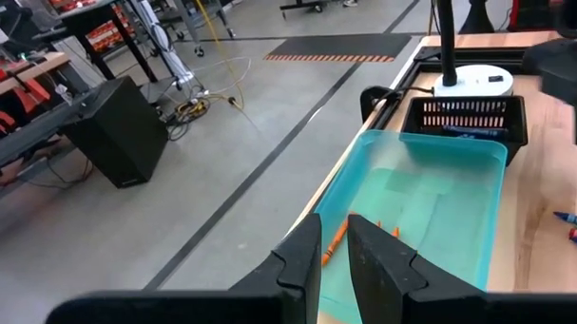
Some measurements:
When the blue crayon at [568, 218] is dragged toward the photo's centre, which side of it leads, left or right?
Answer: left
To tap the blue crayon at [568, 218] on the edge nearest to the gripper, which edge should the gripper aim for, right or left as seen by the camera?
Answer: left
